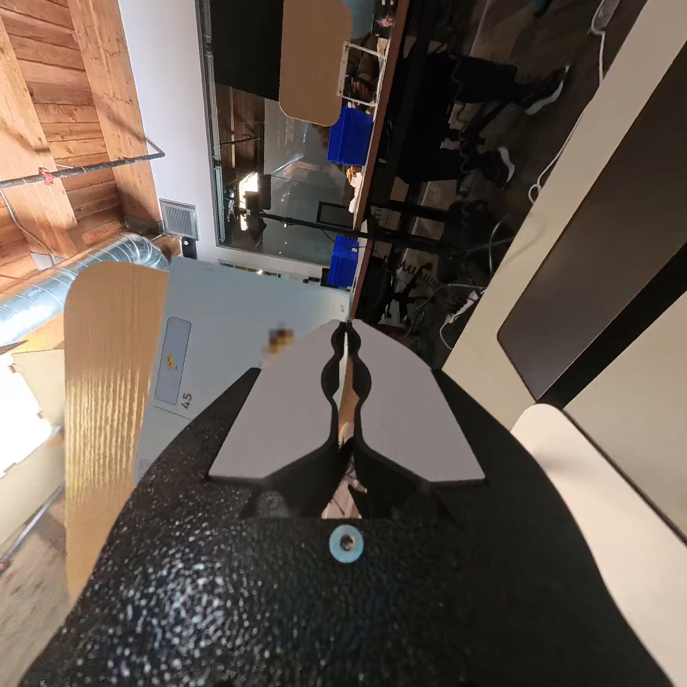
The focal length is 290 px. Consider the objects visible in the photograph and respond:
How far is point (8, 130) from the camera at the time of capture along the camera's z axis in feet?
6.33

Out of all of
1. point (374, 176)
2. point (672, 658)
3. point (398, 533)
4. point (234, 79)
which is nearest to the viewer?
point (398, 533)

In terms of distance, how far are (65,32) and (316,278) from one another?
3.00 m

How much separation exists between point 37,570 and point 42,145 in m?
4.15

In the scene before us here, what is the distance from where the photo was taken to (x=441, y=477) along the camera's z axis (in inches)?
2.53

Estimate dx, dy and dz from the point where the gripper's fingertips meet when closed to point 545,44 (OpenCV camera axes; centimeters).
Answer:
(106.3, -156.7, 137.4)

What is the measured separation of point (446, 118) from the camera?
50.41 inches

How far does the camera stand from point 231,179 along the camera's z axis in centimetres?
353.4

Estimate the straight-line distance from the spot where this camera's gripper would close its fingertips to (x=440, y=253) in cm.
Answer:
147.4

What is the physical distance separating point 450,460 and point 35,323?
258.3 centimetres

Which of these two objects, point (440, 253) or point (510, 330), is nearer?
point (510, 330)

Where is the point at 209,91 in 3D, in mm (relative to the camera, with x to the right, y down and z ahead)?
(-1315, -2467, 2820)

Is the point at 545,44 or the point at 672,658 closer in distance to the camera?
the point at 672,658

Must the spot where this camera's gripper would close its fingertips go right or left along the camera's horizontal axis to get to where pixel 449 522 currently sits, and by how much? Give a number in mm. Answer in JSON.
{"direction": "right", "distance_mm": 21}

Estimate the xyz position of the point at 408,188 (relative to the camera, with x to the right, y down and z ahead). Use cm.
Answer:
(73.0, -173.7, 322.1)

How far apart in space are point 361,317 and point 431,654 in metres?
1.73

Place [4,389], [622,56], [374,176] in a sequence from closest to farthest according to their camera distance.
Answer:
[622,56] < [4,389] < [374,176]

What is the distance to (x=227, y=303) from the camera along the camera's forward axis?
0.17m

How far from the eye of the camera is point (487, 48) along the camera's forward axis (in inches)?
88.83

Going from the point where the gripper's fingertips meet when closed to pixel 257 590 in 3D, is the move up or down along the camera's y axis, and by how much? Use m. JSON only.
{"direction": "down", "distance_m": 0.047}

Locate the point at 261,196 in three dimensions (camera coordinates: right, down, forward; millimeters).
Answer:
(-407, -724, 1421)

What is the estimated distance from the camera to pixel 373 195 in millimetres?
1309

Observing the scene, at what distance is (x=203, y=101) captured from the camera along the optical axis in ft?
9.22

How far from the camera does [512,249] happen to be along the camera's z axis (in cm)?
31.7

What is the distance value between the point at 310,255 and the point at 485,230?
2617mm

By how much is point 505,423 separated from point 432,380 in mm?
235

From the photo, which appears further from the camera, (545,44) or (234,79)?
(545,44)
